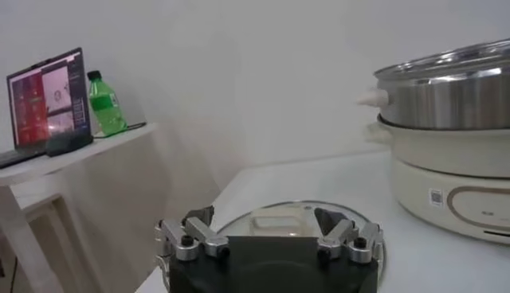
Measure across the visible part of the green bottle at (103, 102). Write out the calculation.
Actual size ≈ 6.3 cm
Edge pixels: (92, 107), (115, 97)
Apparent size = sqrt((115 - 92)^2 + (107 - 97)^2) = 25 px
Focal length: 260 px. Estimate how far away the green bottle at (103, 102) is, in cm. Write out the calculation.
Depth = focal length * actual size / apparent size = 260 * 6.3 / 25 = 65.5 cm
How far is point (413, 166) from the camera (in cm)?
36.8
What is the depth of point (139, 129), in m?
0.684
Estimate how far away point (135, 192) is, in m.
1.053
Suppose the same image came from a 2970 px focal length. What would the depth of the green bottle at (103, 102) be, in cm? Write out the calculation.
Depth = focal length * actual size / apparent size = 2970 * 6.3 / 25 = 748.4 cm
